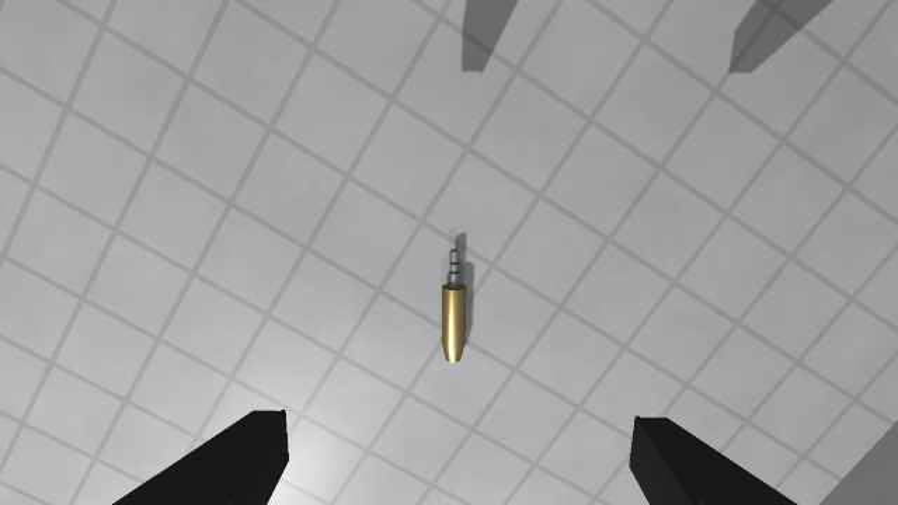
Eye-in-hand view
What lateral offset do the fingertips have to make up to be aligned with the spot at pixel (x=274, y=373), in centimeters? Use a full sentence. The horizontal offset in the image from the tool tip to the spot at pixel (x=274, y=373) is 7.1 cm left.
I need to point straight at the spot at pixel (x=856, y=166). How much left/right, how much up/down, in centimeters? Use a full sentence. To center the spot at pixel (x=856, y=166) on the tool axis, the gripper moves 14.4 cm right and 5.1 cm up.
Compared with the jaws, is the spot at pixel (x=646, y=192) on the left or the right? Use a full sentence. In this image, the spot at pixel (x=646, y=192) sits on the gripper's right.
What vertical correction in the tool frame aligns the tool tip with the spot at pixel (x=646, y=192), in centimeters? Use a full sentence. To line the gripper up with the spot at pixel (x=646, y=192) in its own frame, it must move 4.1 cm up.
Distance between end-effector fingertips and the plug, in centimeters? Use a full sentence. From the fingertips, the distance to the plug comes to 7.6 cm.
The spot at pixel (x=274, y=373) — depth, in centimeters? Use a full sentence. The camera depth at the spot at pixel (x=274, y=373) is 19.0 cm.
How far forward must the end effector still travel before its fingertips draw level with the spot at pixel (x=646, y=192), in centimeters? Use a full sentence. For the fingertips to be even with the spot at pixel (x=646, y=192), the arm must advance 8.6 cm.
